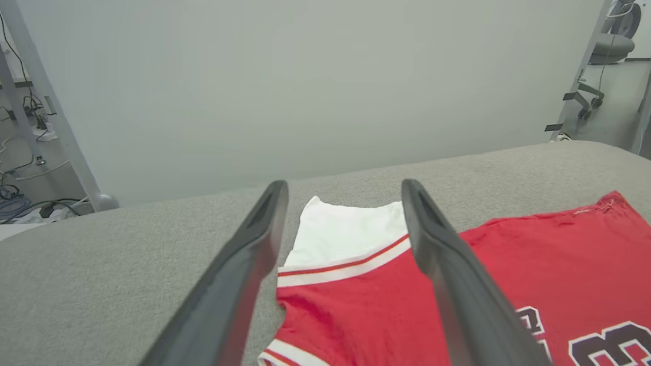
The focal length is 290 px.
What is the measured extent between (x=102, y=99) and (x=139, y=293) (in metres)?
0.43

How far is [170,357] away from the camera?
53mm

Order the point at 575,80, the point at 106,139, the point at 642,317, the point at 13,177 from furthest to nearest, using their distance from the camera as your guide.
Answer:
the point at 13,177 → the point at 575,80 → the point at 106,139 → the point at 642,317

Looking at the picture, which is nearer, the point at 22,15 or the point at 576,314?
the point at 576,314

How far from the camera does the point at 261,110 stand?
23.56 inches

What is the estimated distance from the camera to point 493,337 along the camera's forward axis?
5.6 centimetres

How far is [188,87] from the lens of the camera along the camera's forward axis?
0.54 m

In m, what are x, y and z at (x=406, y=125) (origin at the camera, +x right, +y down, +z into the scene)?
(0.199, -0.144, 0.697)

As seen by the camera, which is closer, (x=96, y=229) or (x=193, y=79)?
(x=96, y=229)

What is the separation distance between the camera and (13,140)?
5.042ft

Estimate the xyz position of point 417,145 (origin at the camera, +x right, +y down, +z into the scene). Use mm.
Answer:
(240, -101, 740)

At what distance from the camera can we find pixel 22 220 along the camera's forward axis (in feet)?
2.99

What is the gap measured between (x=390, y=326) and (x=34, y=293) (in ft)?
1.11

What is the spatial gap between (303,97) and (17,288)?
50.5 centimetres

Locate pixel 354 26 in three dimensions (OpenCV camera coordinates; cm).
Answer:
(5.7, -30.8, 54.5)

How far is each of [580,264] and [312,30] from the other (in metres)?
0.53

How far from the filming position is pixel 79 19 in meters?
0.45

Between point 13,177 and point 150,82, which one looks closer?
point 150,82

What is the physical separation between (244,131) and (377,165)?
0.34 metres

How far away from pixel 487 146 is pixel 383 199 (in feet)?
1.90

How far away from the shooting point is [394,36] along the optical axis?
0.57m

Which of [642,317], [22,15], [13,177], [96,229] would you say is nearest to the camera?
[642,317]

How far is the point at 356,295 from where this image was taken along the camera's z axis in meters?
0.25
